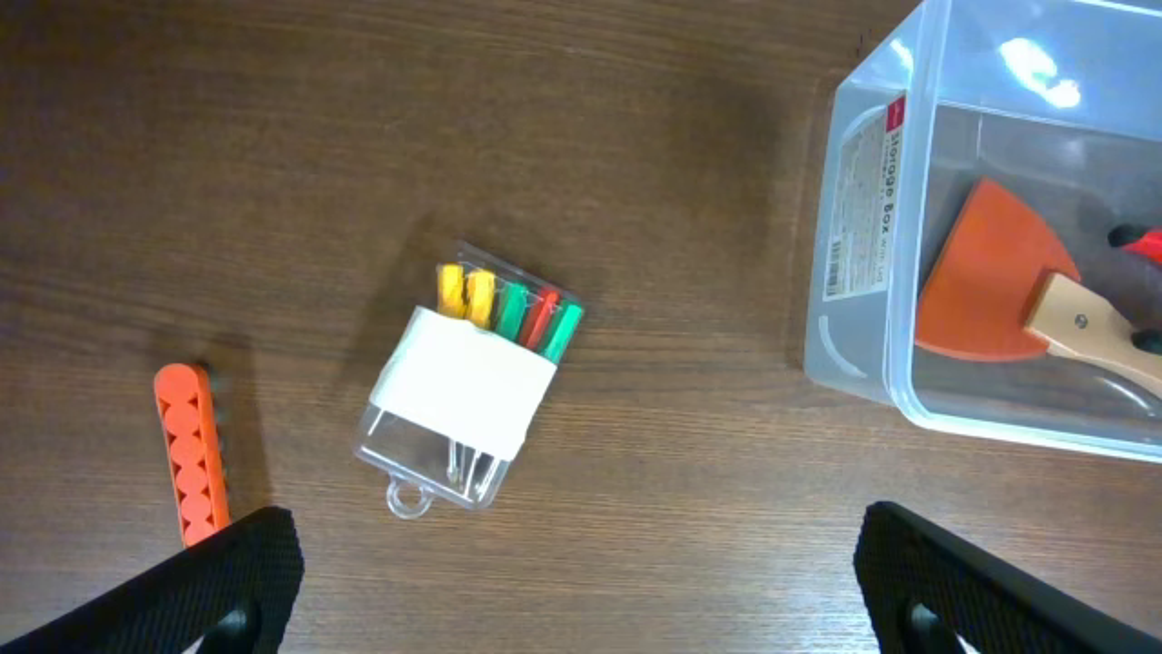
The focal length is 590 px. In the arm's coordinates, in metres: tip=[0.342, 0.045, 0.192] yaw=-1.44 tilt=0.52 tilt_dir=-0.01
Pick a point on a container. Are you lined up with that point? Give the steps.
Container: pixel (469, 371)
Spot straight below the gripper: (549, 417)
Gap right in the image ≈ -0.037 m
Gap up in the image ≈ 0.023 m
Image right, in the arm's axes = (cos(yaw), sin(yaw)) = (cos(-1.44), sin(-1.44)) = (0.130, -0.991)
Image up, in the arm's axes = (-sin(yaw), cos(yaw)) = (0.991, 0.130)
Move = gap right × image right + gap up × image up = -0.037 × (0.130, -0.991) + 0.023 × (0.991, 0.130) = (0.018, 0.040) m
Target = tip + move = (0.342, 0.045) + (0.018, 0.040) = (0.360, 0.085) m
Distance to move = √(0.018² + 0.040²) = 0.044 m
Lined up (within 0.02 m)? 0.044 ≥ 0.02, so no
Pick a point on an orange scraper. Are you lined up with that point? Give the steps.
Orange scraper: pixel (1010, 309)
Spot straight below the gripper: (549, 417)
Gap right in the image ≈ 0.243 m
Gap up in the image ≈ 0.057 m
Image right, in the arm's axes = (cos(yaw), sin(yaw)) = (cos(-1.44), sin(-1.44)) = (0.130, -0.991)
Image up, in the arm's axes = (-sin(yaw), cos(yaw)) = (0.991, 0.130)
Move = gap right × image right + gap up × image up = 0.243 × (0.130, -0.991) + 0.057 × (0.991, 0.130) = (0.088, -0.233) m
Target = tip + move = (0.342, 0.045) + (0.088, -0.233) = (0.430, -0.188) m
Distance to move = √(0.088² + (-0.233)²) = 0.249 m
Lined up (within 0.02 m)? 0.249 ≥ 0.02, so no
